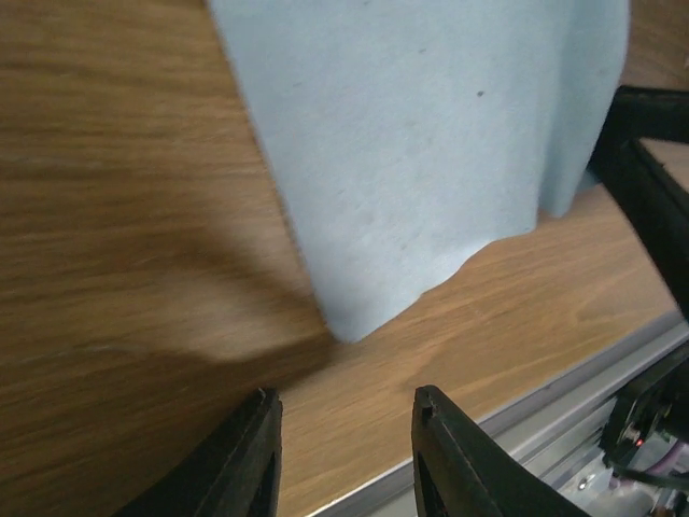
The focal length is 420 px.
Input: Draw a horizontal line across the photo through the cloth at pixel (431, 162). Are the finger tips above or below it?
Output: The finger tips appear below the cloth at pixel (431, 162) in the photo.
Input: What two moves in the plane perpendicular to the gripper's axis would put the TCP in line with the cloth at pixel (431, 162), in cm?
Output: You'd move 2.0 centimeters right and 5.0 centimeters up.
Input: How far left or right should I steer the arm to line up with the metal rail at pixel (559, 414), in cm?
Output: Close to 12.2 centimeters right.
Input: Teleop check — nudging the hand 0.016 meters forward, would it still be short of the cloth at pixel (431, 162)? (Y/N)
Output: Y
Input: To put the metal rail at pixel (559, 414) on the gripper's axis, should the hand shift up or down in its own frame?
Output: Go down.
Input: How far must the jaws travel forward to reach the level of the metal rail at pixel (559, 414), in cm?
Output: Roughly 10.6 centimeters.
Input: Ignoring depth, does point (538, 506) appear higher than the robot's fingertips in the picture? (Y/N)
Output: N.
